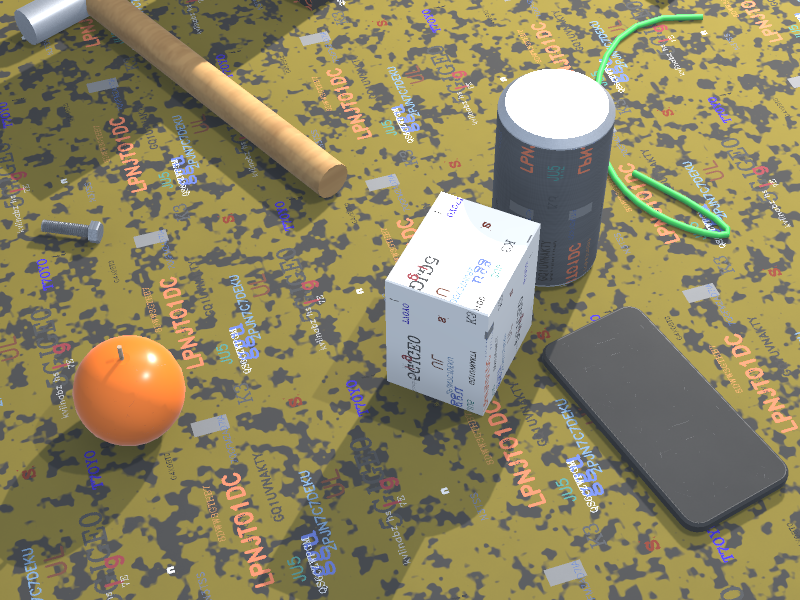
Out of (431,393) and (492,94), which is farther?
(492,94)

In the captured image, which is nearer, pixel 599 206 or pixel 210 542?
pixel 210 542

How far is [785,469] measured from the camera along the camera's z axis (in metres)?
0.826

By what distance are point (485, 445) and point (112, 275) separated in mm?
257

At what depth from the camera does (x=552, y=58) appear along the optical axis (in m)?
1.061

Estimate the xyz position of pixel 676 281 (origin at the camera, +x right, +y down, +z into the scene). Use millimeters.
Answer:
(168, -11, 926)

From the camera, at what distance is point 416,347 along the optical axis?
2.757 feet

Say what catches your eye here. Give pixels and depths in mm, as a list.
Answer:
- box (460,302): 799 mm
- phone (665,418): 848 mm

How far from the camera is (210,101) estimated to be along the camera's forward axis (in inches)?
39.73

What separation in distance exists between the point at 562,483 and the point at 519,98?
215 mm

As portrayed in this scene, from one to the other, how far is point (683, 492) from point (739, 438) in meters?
0.050

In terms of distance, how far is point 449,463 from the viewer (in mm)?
839

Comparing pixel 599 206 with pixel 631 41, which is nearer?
pixel 599 206

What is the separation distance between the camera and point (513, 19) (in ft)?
3.574

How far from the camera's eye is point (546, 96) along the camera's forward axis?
2.801 feet

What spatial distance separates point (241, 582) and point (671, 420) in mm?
253

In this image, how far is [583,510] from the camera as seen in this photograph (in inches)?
32.24

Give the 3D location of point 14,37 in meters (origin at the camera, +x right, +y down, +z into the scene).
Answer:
(-0.273, -0.186, 1.080)
